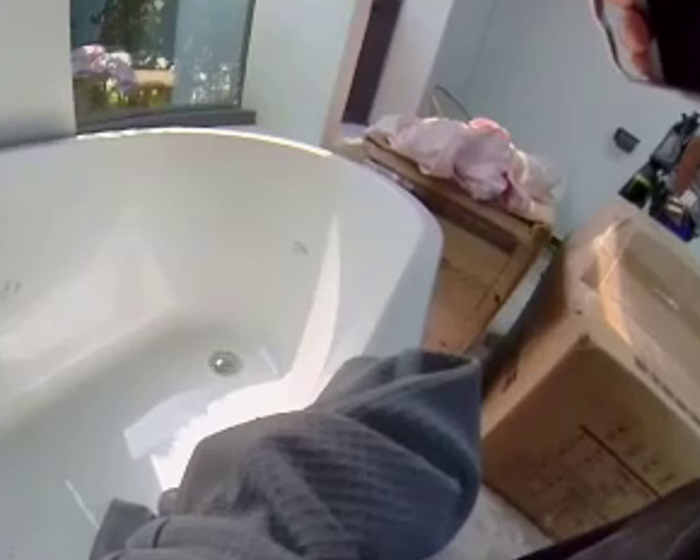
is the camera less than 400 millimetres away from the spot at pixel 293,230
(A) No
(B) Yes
(A) No
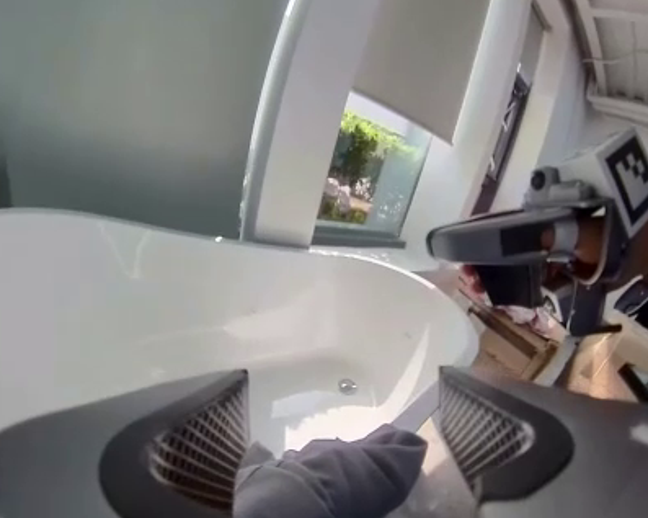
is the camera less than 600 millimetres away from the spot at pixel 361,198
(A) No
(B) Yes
(A) No
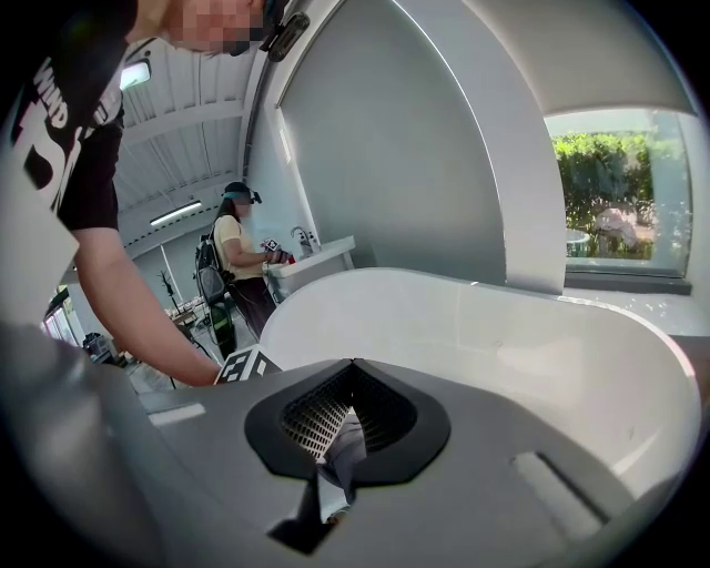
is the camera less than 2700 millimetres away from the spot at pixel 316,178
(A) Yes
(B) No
(A) Yes
